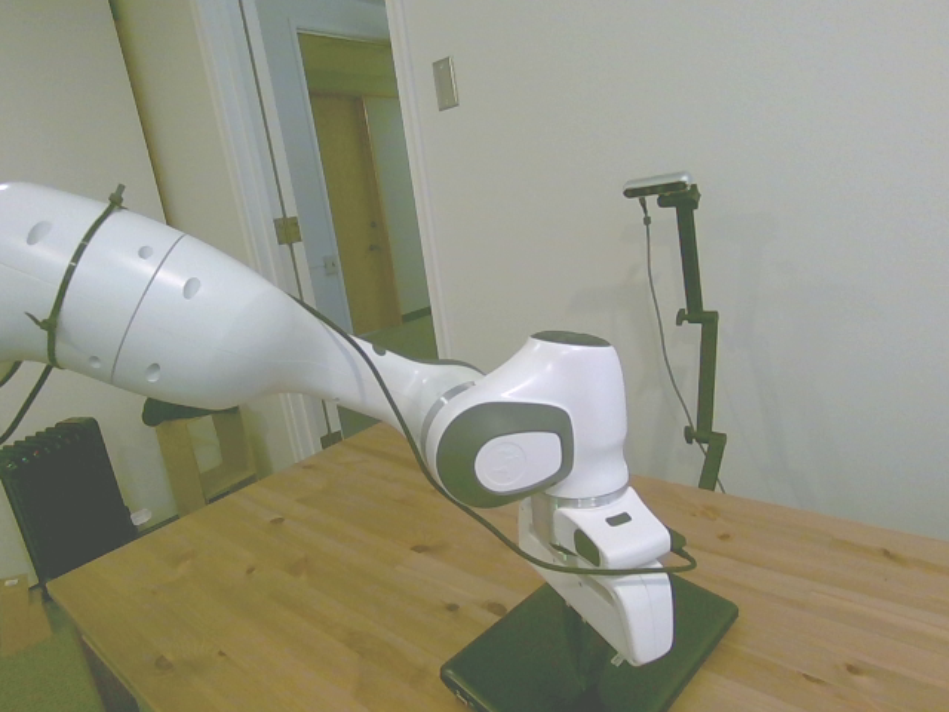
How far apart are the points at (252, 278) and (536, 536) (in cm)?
36.7
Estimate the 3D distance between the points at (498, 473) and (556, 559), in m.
0.164
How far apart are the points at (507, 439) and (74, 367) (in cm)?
28.1
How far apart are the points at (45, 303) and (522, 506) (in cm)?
43.6
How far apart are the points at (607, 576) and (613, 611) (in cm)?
4.6
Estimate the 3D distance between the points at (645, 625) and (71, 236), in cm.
46.0
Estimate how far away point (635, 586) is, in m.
0.441
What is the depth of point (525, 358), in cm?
46.3
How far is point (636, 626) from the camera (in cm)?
43.6
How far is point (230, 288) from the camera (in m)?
0.366
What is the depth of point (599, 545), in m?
0.447
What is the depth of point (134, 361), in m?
0.346
